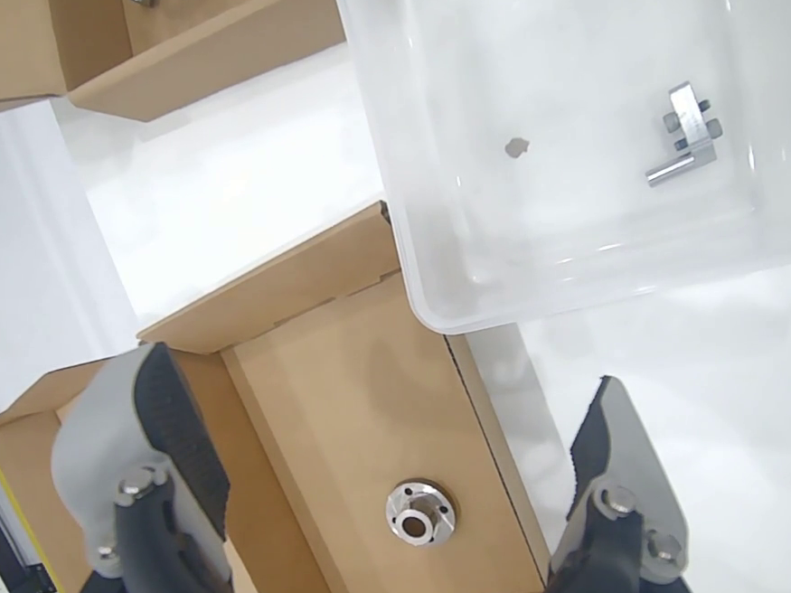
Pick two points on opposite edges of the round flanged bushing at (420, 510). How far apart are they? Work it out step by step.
Physical size ~ 4.9 cm
Edges: (415, 480), (426, 546)
Apparent size = sqrt((426 - 415)**2 + (546 - 480)**2) = 67 px
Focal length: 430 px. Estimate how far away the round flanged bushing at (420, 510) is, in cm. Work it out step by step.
Distance = focal length * physical size / apparent size = 430 * 4.9 / 67 = 31.4 cm
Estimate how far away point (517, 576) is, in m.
0.316
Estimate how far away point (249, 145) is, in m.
0.315
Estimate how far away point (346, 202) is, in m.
0.301
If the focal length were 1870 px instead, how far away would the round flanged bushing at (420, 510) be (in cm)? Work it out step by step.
Distance = focal length * physical size / apparent size = 1870 * 4.9 / 67 = 136.8 cm
